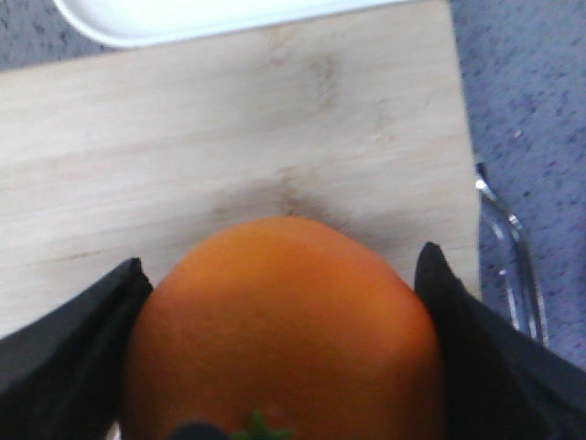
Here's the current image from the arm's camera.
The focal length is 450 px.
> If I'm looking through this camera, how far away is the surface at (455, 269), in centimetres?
16.7
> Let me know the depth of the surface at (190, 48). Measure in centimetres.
17.3
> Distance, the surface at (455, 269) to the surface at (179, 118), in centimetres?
11.8
